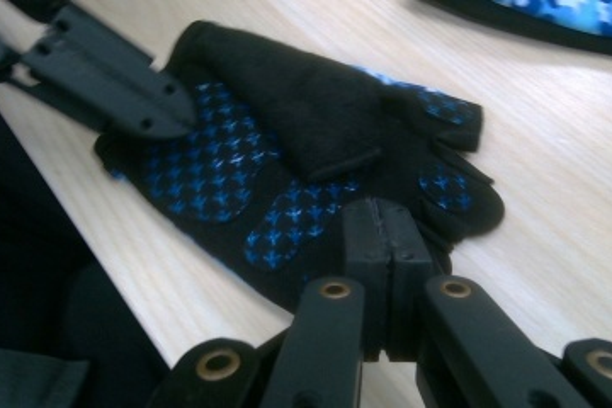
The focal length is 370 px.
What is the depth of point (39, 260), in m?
0.245
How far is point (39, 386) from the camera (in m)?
0.181
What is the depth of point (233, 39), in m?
0.133
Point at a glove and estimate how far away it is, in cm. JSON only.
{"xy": [318, 135], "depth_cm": 11.8}
